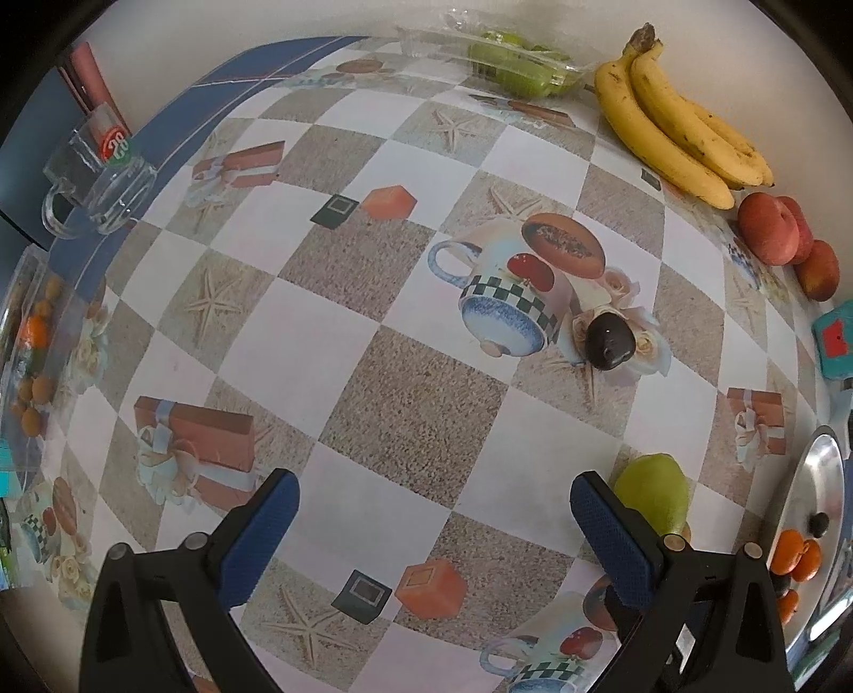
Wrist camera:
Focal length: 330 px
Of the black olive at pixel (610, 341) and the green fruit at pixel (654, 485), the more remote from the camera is the black olive.
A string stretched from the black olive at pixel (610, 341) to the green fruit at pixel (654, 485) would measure 2.6 in.
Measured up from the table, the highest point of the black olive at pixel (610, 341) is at 0.8 in.
